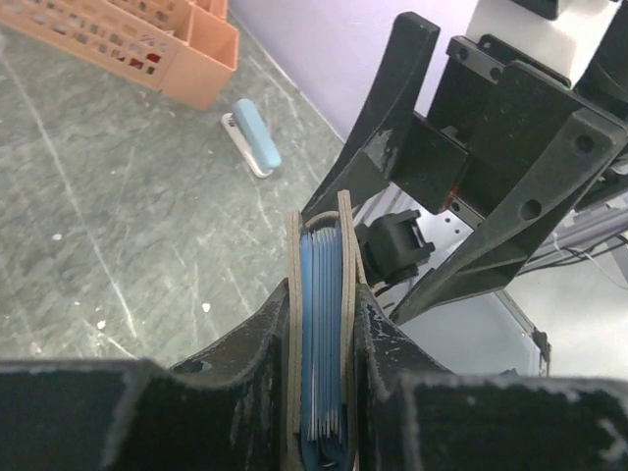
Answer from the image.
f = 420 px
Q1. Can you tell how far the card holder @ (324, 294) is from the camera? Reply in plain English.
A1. The camera is separated from the card holder @ (324, 294) by 0.123 m.

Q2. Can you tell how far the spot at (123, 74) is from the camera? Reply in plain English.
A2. The camera is separated from the spot at (123, 74) by 0.548 m.

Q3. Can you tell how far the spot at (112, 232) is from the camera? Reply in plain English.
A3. The camera is separated from the spot at (112, 232) by 0.459 m.

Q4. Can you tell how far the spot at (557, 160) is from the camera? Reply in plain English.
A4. The camera is separated from the spot at (557, 160) by 0.168 m.

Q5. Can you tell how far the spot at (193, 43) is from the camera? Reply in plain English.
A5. The camera is separated from the spot at (193, 43) by 0.582 m.

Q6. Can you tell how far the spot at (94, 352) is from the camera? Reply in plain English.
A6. The camera is separated from the spot at (94, 352) by 0.402 m.

